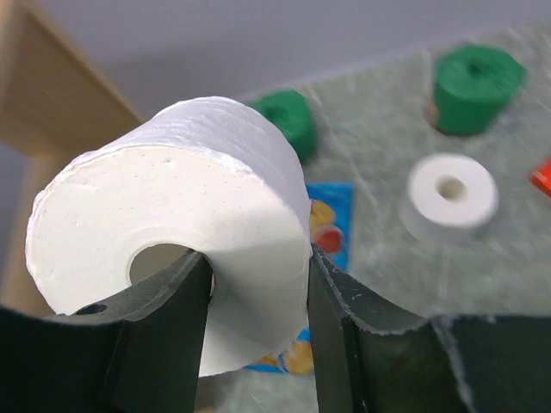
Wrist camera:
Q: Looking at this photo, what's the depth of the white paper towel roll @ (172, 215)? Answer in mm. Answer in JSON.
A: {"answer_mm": 121}
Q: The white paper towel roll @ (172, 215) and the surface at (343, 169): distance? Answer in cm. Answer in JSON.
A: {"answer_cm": 53.2}
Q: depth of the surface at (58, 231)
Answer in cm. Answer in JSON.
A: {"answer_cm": 12.4}
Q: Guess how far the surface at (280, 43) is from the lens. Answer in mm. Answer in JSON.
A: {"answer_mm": 622}
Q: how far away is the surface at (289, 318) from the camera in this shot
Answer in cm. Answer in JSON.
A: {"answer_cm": 14.5}
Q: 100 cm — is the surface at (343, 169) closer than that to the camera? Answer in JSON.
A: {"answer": true}
